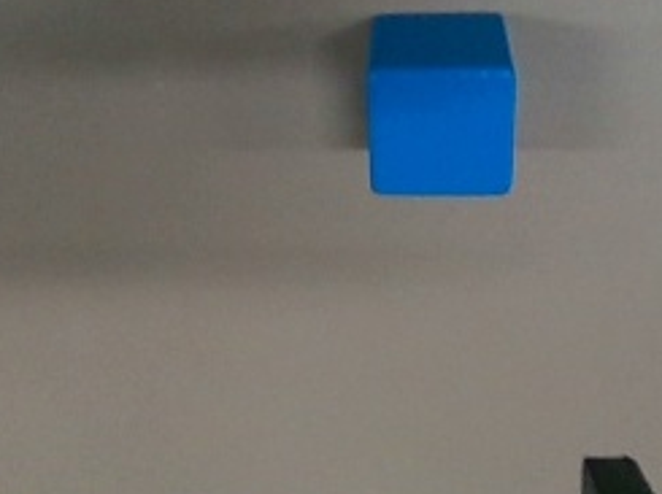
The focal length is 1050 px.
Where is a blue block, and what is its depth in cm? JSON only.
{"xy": [441, 79], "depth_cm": 35.0}
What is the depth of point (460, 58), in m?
0.36
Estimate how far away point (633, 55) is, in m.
0.39
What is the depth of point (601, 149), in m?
0.41
